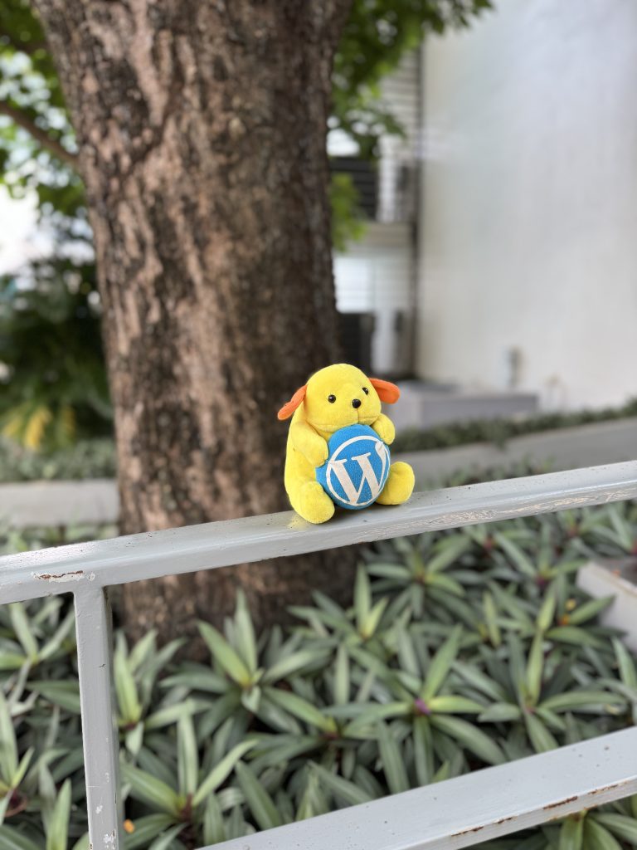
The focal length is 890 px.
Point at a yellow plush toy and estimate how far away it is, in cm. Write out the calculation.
Pixel: (337, 429)
Edge pixels: (340, 363), (345, 505)
Apparent size = √((345 − 340)² + (505 − 363)²) = 142 px
True size ≈ 14.8 cm
Depth = focal length × true size / apparent size = 890 × 14.8 / 142 = 92.8 cm
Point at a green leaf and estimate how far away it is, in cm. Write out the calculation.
Pixel: (245, 633)
Edge pixels: (239, 591), (252, 674)
Apparent size = √((252 − 239)² + (674 − 591)²) = 84 px
True size ≈ 14.0 cm
Depth = focal length × true size / apparent size = 890 × 14.0 / 84 = 148.3 cm
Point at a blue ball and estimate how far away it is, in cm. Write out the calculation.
Pixel: (354, 466)
Edge pixels: (347, 507), (362, 425)
Apparent size = √((362 − 347)² + (507 − 425)²) = 83 px
True size ≈ 8.5 cm
Depth = focal length × true size / apparent size = 890 × 8.5 / 83 = 91.1 cm
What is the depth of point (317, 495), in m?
0.881
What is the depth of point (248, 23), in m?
1.413
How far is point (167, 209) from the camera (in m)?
1.449
